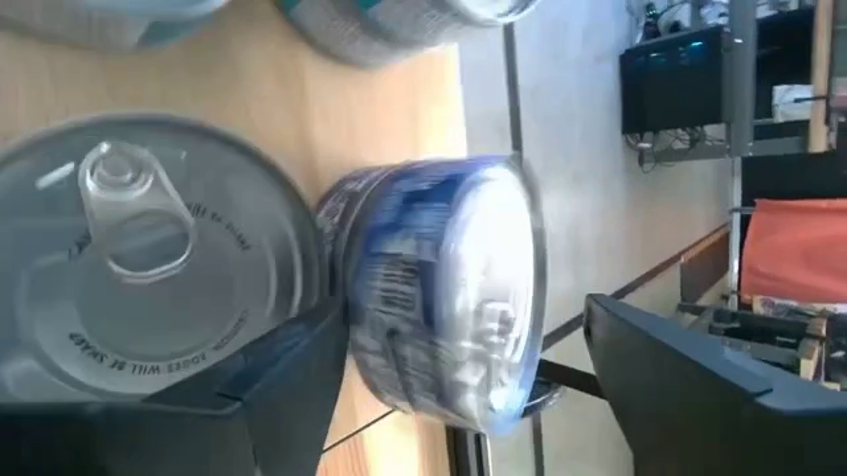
Suppose the blue-labelled can at (x=437, y=304) is pushed on its left side, camera view. Does it slide toward the silver-lidded can at (x=133, y=265)?
(A) yes
(B) no
Answer: (B) no
If I tell the robot to shift its gripper leftward in the camera frame, will that help it reach the silver-lidded can at (x=133, y=265)?
(A) yes
(B) no
Answer: (A) yes
